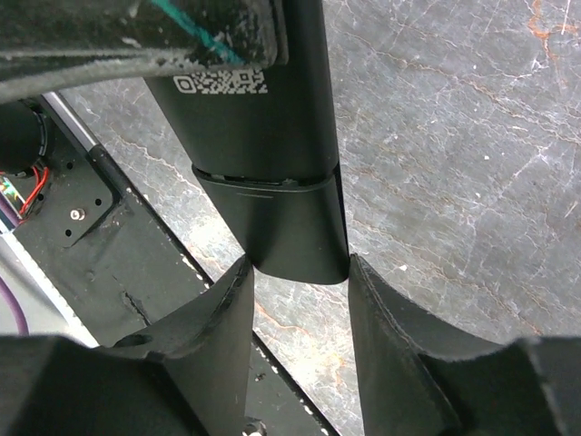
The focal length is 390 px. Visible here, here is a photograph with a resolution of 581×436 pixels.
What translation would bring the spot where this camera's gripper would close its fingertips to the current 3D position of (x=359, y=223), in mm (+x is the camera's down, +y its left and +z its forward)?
(-13, -47, 142)

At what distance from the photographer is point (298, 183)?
0.325 ft

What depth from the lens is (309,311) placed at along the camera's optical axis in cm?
30.5

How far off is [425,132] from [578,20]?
119 millimetres

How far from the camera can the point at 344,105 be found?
0.287m

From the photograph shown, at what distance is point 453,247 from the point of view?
27.7cm

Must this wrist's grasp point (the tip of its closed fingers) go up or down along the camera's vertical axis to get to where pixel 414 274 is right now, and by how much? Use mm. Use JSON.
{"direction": "down", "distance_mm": 24}

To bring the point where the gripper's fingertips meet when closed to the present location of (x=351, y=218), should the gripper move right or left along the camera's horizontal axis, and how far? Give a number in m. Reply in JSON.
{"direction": "right", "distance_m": 0.041}

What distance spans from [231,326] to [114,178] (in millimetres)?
283

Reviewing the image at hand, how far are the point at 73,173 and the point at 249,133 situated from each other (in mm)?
302

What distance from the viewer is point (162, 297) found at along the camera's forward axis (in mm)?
330

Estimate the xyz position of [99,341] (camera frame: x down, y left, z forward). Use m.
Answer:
(0.107, 0.166, 0.346)

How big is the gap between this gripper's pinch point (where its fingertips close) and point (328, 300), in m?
0.160

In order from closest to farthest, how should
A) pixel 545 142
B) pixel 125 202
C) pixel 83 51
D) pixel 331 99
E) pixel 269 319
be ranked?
pixel 83 51
pixel 331 99
pixel 545 142
pixel 269 319
pixel 125 202

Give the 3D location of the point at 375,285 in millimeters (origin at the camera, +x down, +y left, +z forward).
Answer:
(19, -23, 107)

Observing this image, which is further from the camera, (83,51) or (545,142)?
(545,142)

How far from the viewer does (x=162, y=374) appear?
4.9 centimetres

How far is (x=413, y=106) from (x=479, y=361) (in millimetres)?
262

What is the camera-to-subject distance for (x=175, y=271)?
32.7 centimetres

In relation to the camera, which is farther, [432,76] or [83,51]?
[432,76]

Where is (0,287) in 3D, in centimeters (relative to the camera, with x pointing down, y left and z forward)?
(6.2, 26.0, 35.9)

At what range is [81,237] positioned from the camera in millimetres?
340

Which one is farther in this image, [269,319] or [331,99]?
[269,319]

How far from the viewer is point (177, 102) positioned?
8.3cm

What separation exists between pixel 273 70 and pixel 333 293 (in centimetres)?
24.7

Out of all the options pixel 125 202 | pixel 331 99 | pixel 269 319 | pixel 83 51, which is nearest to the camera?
pixel 83 51

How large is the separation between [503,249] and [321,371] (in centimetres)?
16.3
